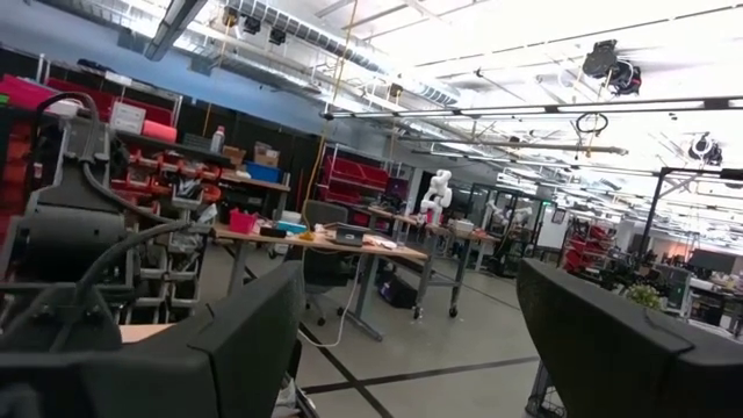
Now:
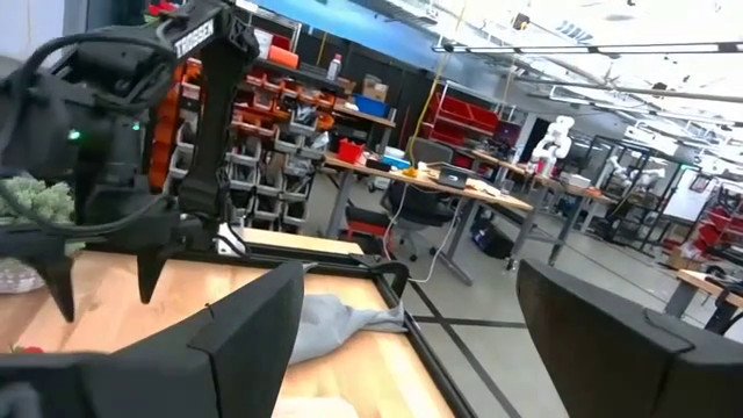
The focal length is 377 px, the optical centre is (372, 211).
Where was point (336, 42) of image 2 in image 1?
[221, 112]
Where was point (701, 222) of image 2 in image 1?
[566, 248]
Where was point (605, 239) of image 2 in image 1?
[497, 274]
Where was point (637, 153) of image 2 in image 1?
[509, 195]
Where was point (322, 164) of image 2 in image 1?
[211, 237]
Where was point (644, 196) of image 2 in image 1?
[521, 232]
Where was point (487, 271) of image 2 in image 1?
[395, 323]
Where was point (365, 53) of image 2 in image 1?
[252, 122]
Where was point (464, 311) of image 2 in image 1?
[379, 369]
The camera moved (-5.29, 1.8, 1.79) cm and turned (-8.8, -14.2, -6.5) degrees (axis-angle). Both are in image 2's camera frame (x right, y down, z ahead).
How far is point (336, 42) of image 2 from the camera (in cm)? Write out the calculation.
Same point in image 1: (221, 112)
Lens distortion: small
Corrected for the turn = (221, 112) rotated by (8.8, 14.2, 6.5) degrees = (331, 44)
Parallax in x = 331 - 336 = -5 px, too small to triangulate
Depth by eye ≈ 467.8 cm
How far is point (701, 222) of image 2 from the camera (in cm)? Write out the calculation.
Same point in image 1: (566, 248)
Lens distortion: small
Corrected for the turn = (566, 248) rotated by (8.8, 14.2, 6.5) degrees = (699, 223)
Parallax in x = 699 - 701 = -2 px, too small to triangulate
Depth by eye ≈ 484.5 cm
